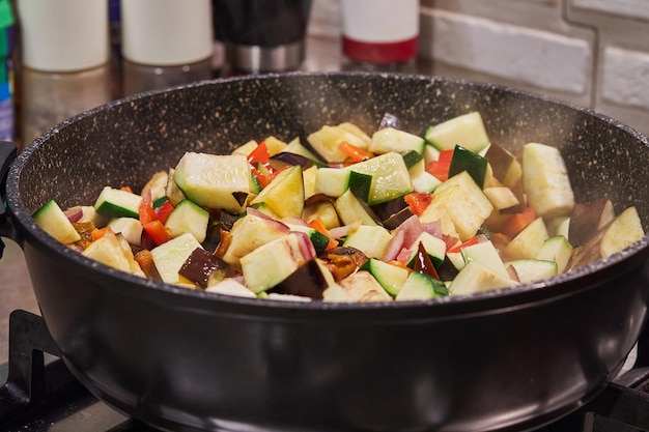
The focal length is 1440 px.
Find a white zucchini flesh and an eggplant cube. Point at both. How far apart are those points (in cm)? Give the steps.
White zucchini flesh: pixel (546, 180), depth: about 70.3 cm
Eggplant cube: pixel (276, 260), depth: about 57.5 cm
Gap across the image: about 13.2 cm
Depth gap = 70.3 - 57.5 = 12.8 cm
Straight-line distance = sqrt(gap across the image^2 + depth gap^2) = sqrt(13.2^2 + 12.8^2) = 18.4 cm
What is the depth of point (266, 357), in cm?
51.8
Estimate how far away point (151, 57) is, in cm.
95.7
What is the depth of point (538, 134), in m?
0.73
